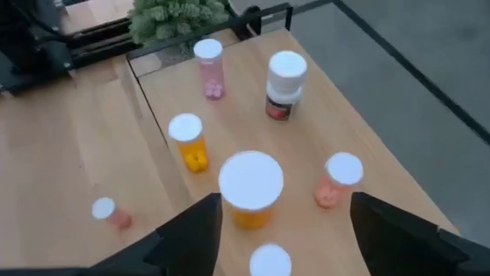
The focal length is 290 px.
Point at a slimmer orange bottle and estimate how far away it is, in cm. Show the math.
Location: (185, 124)
Opposite edges: (177, 145), (204, 140)
Apparent span = √((204 − 177)² + (145 − 140)²) = 27 px
Real span ≈ 2.2 cm
Distance from the camera = focal length × real span ÷ apparent span = 290 × 2.2 ÷ 27 = 23.6 cm
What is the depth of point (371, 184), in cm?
26.9
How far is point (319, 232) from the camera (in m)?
0.248
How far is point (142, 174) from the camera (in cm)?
42.6
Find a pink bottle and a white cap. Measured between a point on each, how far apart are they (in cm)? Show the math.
Pink bottle: pixel (208, 48), depth ≈ 26.7 cm
White cap: pixel (251, 177), depth ≈ 19.8 cm
Gap in the image plane ≈ 12.2 cm
Depth gap = 26.7 − 19.8 = 6.9 cm
Total distance = √(gap in the image plane² + depth gap²) = √(12.2² + 6.9²) = 14.0 cm
